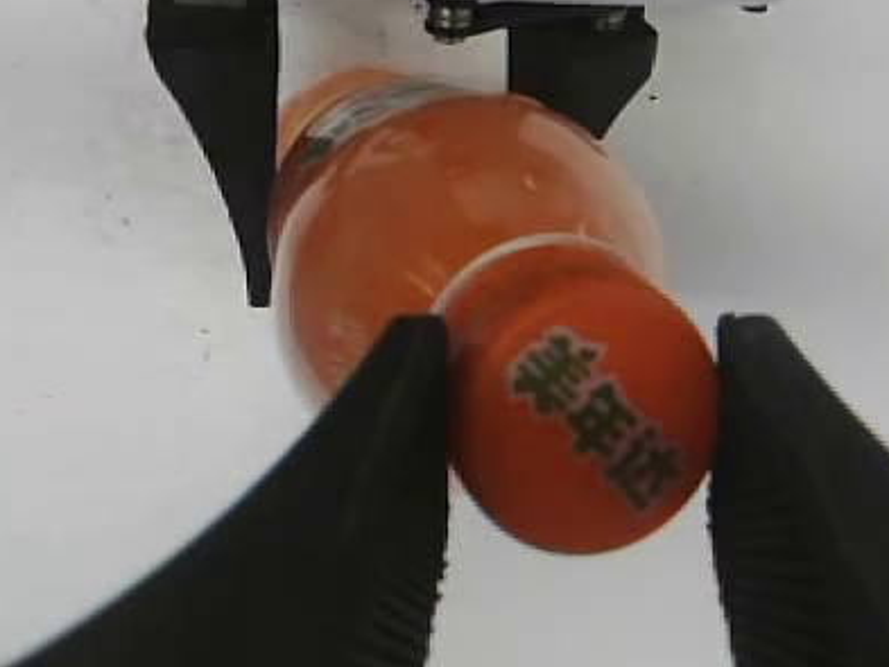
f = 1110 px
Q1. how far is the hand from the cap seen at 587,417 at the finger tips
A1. 1.2 centimetres

